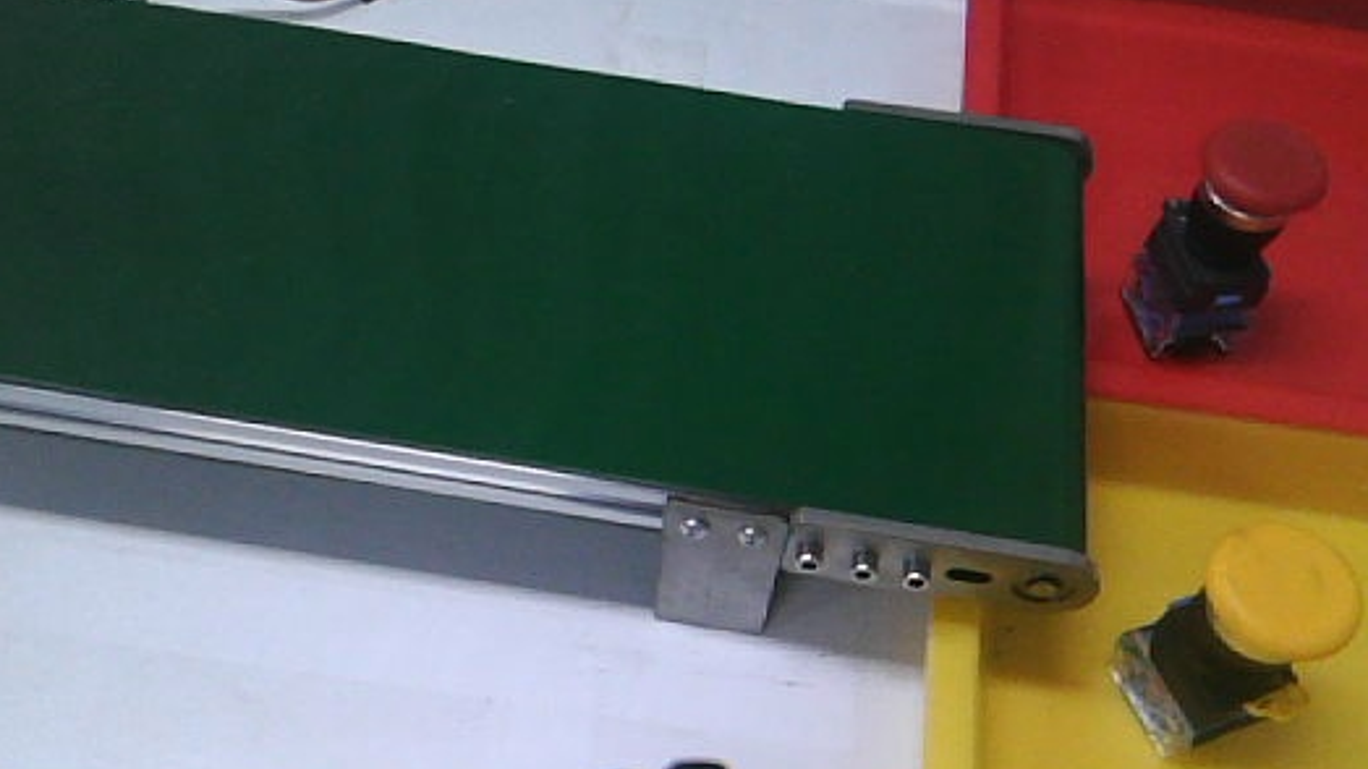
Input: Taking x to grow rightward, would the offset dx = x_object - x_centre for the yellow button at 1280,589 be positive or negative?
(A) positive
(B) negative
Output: (A) positive
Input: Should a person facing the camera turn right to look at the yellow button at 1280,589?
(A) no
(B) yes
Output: (A) no
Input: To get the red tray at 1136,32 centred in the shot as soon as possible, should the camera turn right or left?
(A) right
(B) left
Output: (A) right
